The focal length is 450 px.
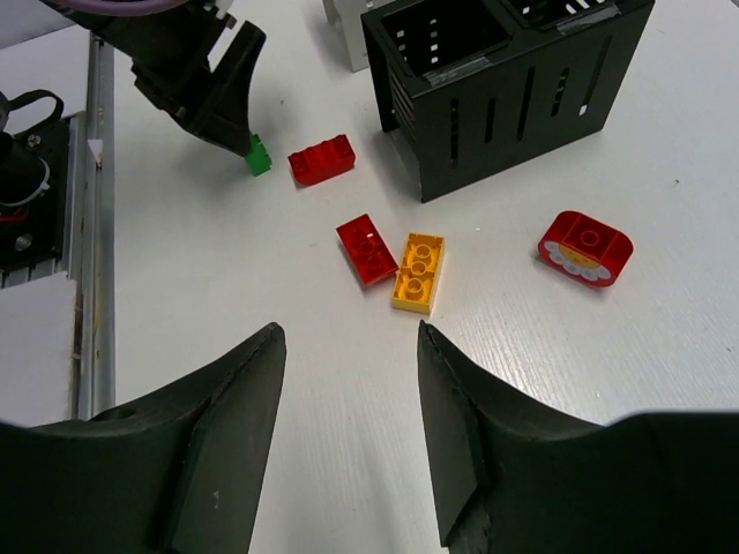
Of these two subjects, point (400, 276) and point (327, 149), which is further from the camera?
point (327, 149)

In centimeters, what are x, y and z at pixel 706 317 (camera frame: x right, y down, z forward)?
(25.9, 2.6, 34.4)

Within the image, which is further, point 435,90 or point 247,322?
point 247,322

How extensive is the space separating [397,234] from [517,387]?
0.554ft

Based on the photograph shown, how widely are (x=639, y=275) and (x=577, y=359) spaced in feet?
0.298

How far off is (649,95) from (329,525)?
1.597 ft

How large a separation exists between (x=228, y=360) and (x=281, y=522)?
273 mm

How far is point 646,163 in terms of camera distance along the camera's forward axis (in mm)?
410

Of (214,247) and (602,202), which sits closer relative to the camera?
(602,202)

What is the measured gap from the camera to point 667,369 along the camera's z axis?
0.333 metres

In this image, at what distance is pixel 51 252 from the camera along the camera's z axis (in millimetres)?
468

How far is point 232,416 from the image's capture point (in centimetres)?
9.2

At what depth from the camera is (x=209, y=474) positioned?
8.0 cm

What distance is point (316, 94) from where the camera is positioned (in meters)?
0.515

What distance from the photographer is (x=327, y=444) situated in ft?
1.147

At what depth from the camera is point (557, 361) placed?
0.349 m

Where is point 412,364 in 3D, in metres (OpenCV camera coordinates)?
(0.035, 0.065, 0.365)
